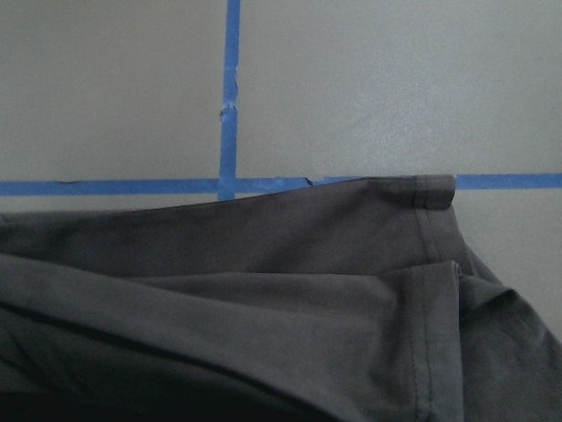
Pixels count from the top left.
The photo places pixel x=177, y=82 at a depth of 11.4 inches.
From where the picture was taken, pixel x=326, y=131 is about 10.6 inches away.
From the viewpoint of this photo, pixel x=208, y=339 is 8.7 inches away.
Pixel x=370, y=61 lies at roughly 11.7 inches from the camera.
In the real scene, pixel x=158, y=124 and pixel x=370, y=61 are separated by 6.0 inches, point to point.
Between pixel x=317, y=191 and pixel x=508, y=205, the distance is 4.4 inches.
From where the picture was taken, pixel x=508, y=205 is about 9.6 inches away.
